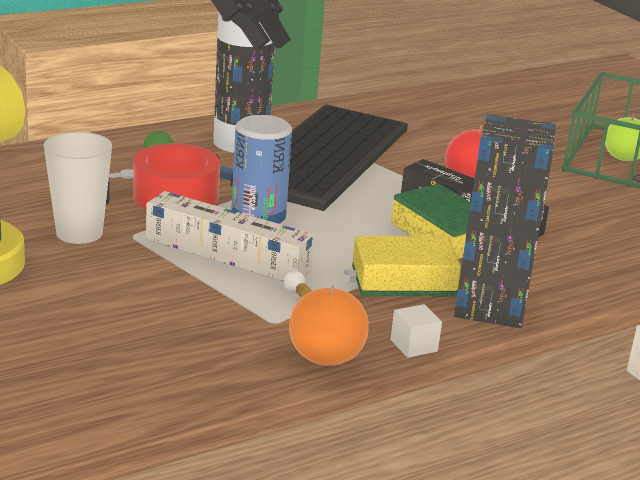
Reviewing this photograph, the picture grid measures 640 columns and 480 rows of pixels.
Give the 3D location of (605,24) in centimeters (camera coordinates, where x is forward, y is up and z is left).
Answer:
(519.1, 91.3, -121.0)

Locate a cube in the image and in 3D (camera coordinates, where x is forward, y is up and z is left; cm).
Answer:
[416,330], at (122.1, -9.0, -9.6)

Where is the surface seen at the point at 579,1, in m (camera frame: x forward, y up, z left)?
(5.471, 1.065, -1.159)

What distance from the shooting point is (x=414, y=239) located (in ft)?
4.512

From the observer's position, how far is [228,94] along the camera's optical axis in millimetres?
1612

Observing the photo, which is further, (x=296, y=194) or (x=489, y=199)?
(x=296, y=194)

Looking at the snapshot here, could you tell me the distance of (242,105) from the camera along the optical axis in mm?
1614

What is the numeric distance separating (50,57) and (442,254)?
80.11 inches

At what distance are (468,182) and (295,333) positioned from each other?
430mm

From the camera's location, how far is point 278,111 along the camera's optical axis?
178.9 cm

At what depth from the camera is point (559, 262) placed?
4.721ft

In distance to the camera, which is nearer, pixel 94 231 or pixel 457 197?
pixel 94 231

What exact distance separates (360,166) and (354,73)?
2.866 m

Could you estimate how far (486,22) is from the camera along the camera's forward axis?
16.691 feet

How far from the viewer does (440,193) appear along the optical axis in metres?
1.488

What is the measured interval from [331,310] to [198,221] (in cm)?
25.7

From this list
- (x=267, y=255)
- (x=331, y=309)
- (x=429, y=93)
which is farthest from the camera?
(x=429, y=93)

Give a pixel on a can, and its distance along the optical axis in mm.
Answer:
(261,167), 1411 mm

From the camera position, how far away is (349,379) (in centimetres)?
119.1
